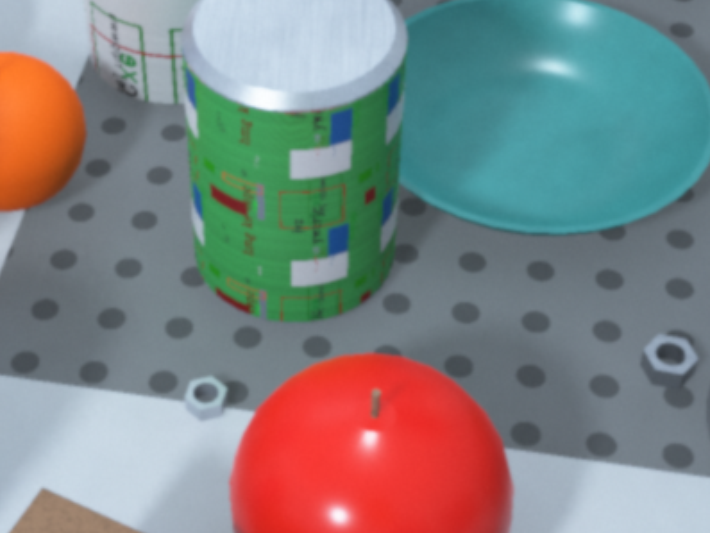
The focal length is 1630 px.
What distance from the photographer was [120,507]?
53.3cm

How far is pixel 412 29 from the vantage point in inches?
26.09

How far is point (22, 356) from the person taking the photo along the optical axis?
57.3 cm

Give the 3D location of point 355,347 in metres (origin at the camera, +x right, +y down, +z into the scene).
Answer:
(0.000, 0.029, 0.580)

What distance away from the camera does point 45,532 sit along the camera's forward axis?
44.6 cm

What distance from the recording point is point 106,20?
2.087ft

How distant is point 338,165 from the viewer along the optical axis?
1.735 ft

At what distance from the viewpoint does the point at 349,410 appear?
0.465 metres

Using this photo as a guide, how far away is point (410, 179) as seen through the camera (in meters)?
0.615

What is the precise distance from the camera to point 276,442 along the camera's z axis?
0.467 m
